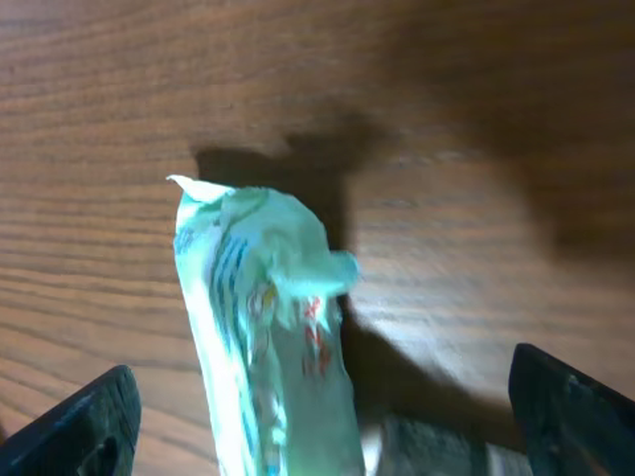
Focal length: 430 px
<question>What's the depth to the spot at pixel (x=45, y=361)? Roughly is fine. Tell me briefly.</question>
<answer>20 cm from the camera.</answer>
<question>Find the depth of the spot at pixel (x=225, y=282). Roughly is fine. Tell me briefly.</question>
<answer>Roughly 11 cm.</answer>
<question>how much farther is the spot at pixel (x=125, y=150) compared to the spot at pixel (x=345, y=21)
Roughly is fine. Tell me briefly.</question>
<answer>4 cm, approximately.</answer>
<question>Which would the camera see as farther away: the spot at pixel (x=213, y=312) or the spot at pixel (x=423, y=397)? Tell me briefly.</question>
<answer>The spot at pixel (x=423, y=397) is deeper.</answer>
<question>From the camera, how far is the spot at pixel (x=453, y=325)? Roughly is fine. Tell me briefly.</question>
<answer>Around 13 cm.</answer>
